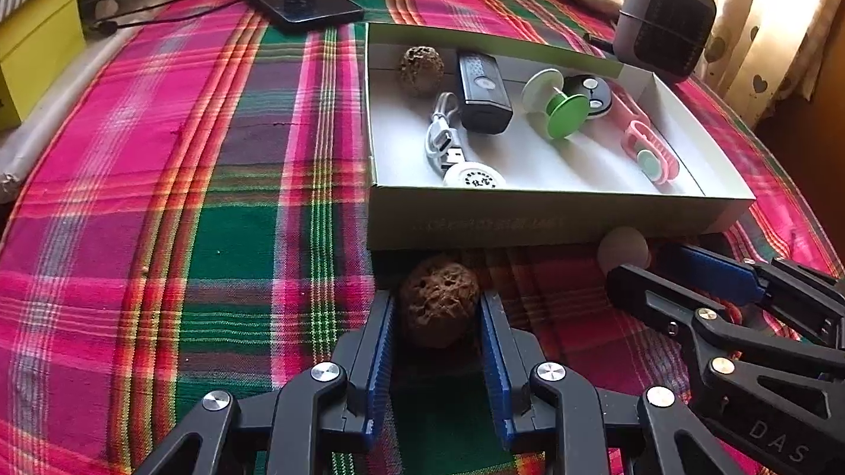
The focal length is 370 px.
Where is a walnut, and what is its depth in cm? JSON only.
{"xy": [440, 292], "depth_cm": 11.2}
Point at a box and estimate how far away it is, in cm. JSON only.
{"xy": [585, 177], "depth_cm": 19.8}
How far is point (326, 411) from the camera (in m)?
0.07
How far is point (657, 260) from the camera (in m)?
0.17
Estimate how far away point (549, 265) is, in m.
0.15
